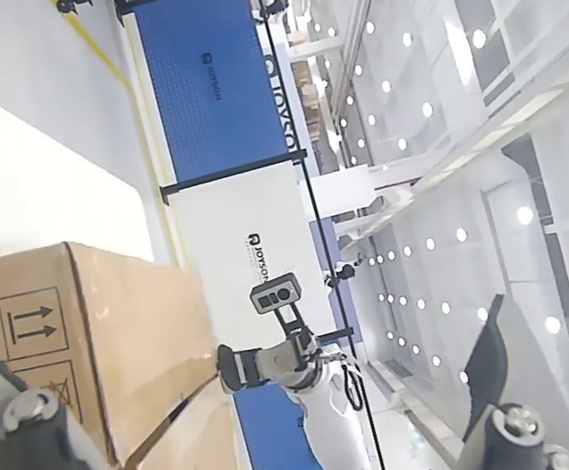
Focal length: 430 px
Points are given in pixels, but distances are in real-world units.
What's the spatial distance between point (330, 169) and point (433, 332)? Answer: 3.55 m
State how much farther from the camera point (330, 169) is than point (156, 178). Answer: 3.45 m
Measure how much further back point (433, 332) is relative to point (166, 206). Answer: 4.36 m
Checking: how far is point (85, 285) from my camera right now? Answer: 0.22 m
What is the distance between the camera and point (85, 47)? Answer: 2.59 m
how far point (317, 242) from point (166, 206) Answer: 1.17 m
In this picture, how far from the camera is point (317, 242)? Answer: 3.22 m
